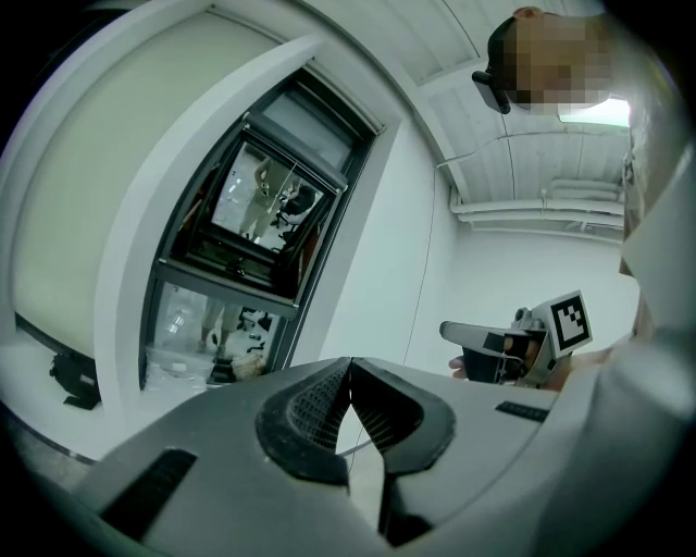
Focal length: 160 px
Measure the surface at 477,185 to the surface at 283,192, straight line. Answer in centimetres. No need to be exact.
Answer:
211
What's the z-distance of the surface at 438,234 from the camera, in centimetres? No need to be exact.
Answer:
146
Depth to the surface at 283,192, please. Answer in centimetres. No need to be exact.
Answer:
113
